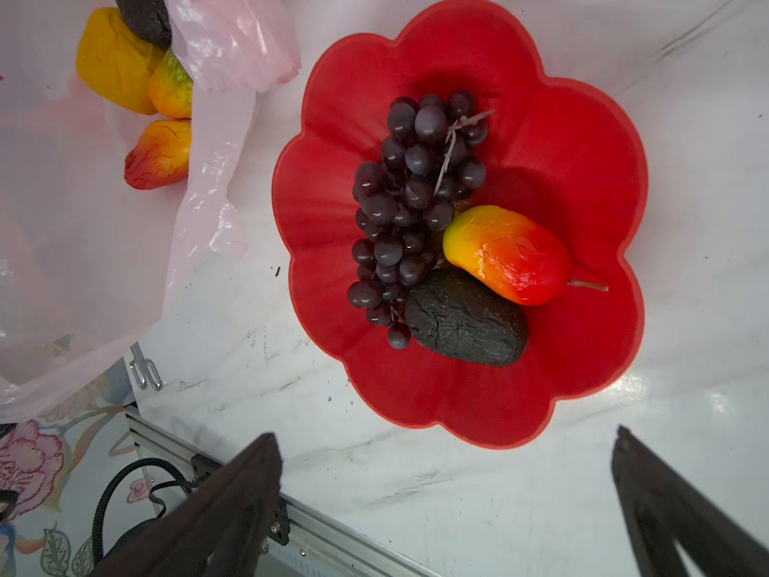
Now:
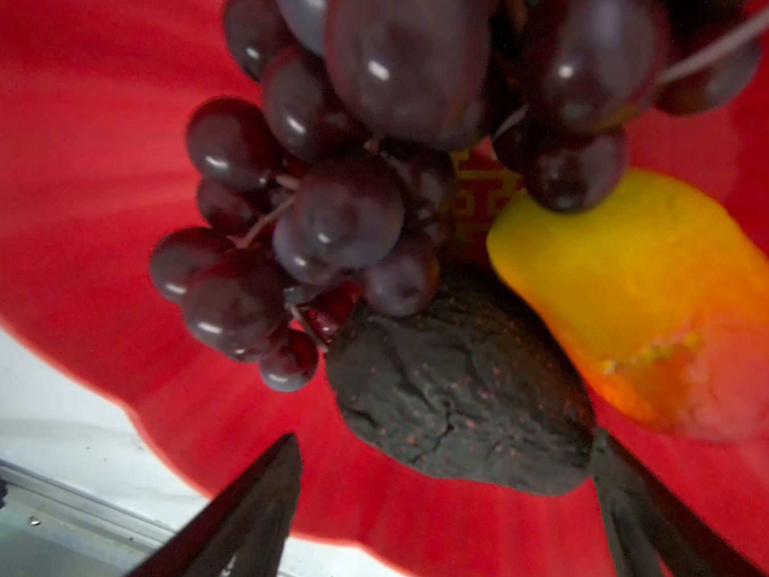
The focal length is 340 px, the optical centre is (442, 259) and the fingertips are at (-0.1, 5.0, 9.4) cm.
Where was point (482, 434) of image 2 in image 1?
[449, 323]
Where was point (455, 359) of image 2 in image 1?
[432, 295]
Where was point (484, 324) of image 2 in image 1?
[444, 283]
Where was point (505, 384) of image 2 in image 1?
[450, 301]
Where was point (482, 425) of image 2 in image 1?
[447, 319]
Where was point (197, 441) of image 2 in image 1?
[366, 376]
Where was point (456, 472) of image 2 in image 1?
[448, 345]
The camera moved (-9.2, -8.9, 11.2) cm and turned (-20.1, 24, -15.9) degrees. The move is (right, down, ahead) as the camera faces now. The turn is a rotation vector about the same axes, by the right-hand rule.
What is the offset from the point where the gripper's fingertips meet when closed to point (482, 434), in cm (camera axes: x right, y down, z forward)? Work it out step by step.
Match in image 1: (449, 323)
Lens distortion: small
Corrected for the turn = (449, 323) rotated by (20.1, -24, 15.9) degrees = (297, 180)
Shift in y = 180 − 434 = -254 px
Pixels from centre = 180 − 259 = -79 px
Depth = (focal length × move down − pixels from centre × move ahead) / shift = (340 × (-8.9) − (-79) × 11.2) / (-254) = (-3026 − (-884.8)) / (-254) = -2141.2 / (-254) = 8.4 cm
Right of the camera ≈ 1.0 cm
Down from the camera ≈ 4.1 cm
Offset = (right, down, depth) − fingertips = (1.0, 4.1, 8.4) − (-0.1, 5.0, 9.4) = (1.1, -0.9, -1.0) cm
Between the fingers? maybe
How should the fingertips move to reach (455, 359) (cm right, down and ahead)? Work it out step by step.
Match in image 1: (432, 295)
Lens distortion: small
Corrected for the turn = (432, 295) rotated by (20.1, -24, 15.9) degrees = (283, 144)
Shift in y = 144 − 359 = -215 px
Pixels from centre = 144 − 259 = -115 px
Depth = (focal length × move down − pixels from centre × move ahead) / shift = (340 × (-8.9) − (-115) × 11.2) / (-215) = (-3026 − (-1288)) / (-215) = -1738 / (-215) = 8.1 cm
Right of the camera ≈ 0.3 cm
Down from the camera ≈ 2.2 cm
Offset = (right, down, depth) − fingertips = (0.3, 2.2, 8.1) − (-0.1, 5.0, 9.4) = (0.4, -2.8, -1.3) cm
Between the fingers? no
